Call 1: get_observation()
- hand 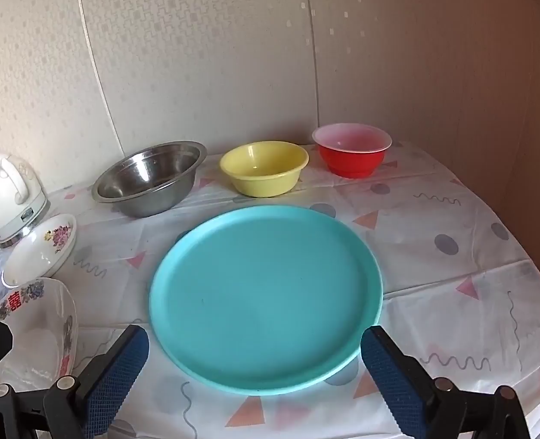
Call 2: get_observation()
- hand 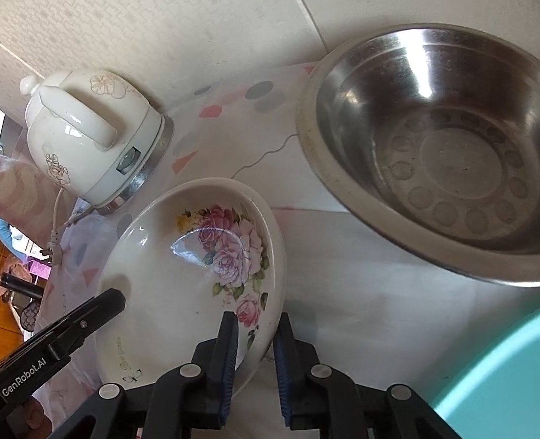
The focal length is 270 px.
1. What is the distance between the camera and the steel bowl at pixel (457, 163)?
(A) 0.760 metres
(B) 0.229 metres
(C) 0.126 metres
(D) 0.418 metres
(C)
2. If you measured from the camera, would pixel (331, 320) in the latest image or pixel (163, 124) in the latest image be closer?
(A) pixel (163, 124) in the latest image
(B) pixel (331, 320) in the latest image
(B)
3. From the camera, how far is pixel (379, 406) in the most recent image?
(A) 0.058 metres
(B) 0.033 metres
(A)
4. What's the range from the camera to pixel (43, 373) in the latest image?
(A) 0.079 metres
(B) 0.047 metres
(A)
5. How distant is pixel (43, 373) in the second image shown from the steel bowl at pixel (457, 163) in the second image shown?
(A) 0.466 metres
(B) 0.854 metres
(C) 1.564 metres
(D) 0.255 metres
(D)
